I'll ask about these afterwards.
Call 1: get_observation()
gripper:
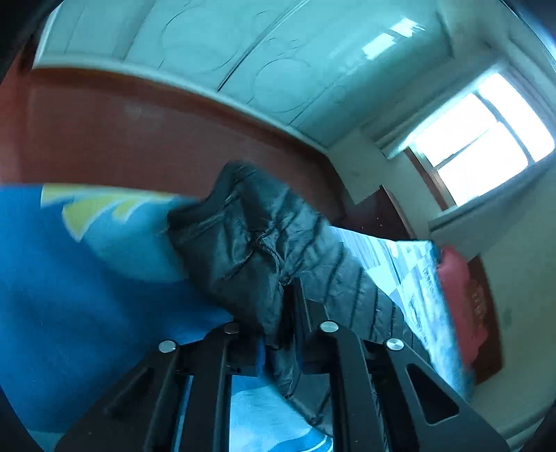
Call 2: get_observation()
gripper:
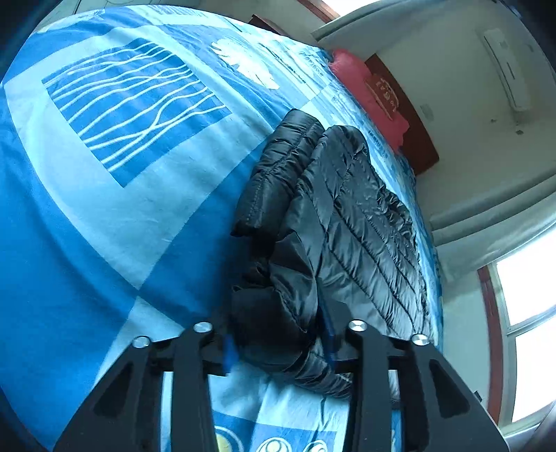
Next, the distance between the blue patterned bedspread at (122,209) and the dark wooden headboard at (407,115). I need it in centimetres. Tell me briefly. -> Approximately 194 cm.
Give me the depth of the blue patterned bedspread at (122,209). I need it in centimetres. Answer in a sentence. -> The camera is 10 cm from the blue patterned bedspread at (122,209).
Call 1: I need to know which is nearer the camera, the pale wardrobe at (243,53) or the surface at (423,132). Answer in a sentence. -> The pale wardrobe at (243,53) is nearer the lens.
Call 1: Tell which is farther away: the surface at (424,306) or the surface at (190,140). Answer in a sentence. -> The surface at (190,140) is the more distant one.
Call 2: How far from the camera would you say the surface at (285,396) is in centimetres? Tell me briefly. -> 12 cm.
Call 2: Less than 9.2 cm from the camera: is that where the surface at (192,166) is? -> nope
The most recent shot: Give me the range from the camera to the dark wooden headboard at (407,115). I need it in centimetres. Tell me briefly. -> 135 cm or so.
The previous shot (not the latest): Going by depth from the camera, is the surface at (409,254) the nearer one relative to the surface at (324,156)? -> yep
